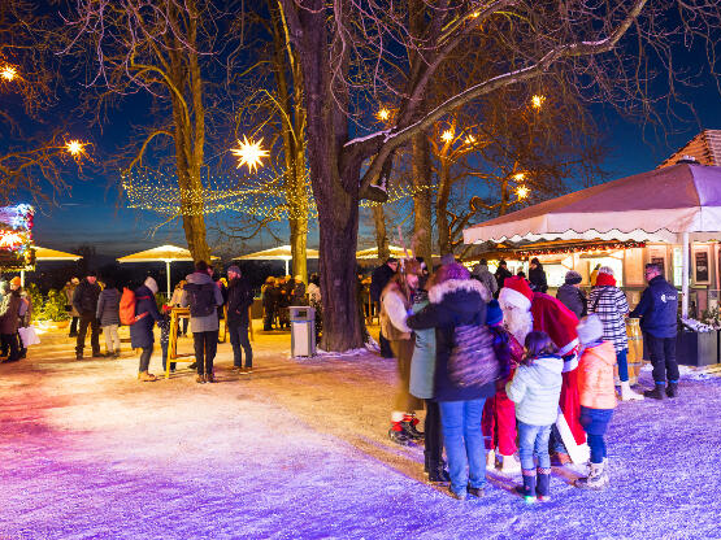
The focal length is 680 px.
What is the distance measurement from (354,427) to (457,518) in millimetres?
2720

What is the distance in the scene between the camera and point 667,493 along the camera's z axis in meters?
4.97

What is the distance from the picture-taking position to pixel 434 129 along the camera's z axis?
23.2 m

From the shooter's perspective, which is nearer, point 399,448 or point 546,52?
point 399,448

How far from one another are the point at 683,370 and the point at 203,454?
750 cm

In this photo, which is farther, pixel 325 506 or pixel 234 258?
pixel 234 258

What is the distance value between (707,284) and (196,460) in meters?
17.7

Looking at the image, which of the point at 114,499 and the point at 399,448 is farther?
the point at 399,448

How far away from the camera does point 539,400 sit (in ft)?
15.6

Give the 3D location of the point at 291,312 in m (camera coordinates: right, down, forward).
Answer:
(-1.33, 0.81, 13.10)

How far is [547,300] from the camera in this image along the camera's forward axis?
5218 millimetres

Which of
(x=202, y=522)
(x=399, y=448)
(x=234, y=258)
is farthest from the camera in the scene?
(x=234, y=258)

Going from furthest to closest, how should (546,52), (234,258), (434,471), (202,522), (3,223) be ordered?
(234,258)
(546,52)
(3,223)
(434,471)
(202,522)

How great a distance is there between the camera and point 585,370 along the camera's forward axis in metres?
5.15

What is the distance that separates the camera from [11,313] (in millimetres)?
13233

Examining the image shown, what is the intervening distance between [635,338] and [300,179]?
44.4 feet

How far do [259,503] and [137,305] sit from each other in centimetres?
623

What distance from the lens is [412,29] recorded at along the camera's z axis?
1676cm

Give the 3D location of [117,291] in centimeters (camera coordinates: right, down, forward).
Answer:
(-463, 41, 1288)

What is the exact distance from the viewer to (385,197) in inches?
550

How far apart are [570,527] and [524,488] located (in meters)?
0.59

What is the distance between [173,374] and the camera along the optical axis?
36.3 ft

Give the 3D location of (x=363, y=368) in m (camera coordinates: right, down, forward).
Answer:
(0.04, 1.62, 11.27)
